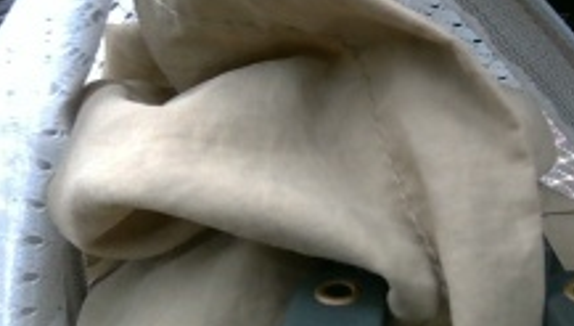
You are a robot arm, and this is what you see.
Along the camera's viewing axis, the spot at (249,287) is 8.4 cm out.
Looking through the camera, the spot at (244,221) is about 7.7 cm away.
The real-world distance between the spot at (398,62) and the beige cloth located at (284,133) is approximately 1.9 cm.
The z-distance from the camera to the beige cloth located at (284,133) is 8.2 cm.
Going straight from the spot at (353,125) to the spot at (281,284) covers 2.5 cm.
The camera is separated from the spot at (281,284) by 8.4 cm.
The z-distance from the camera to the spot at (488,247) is 7.0 cm.
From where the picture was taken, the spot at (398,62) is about 8.1 cm away.
